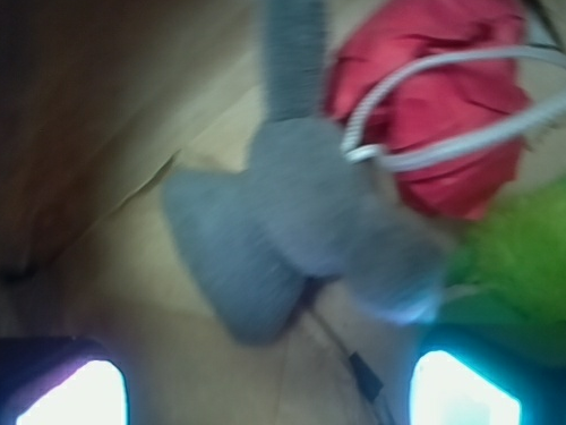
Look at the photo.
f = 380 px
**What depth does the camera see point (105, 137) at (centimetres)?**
12.6 centimetres.

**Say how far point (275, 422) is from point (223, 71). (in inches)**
4.7 inches.

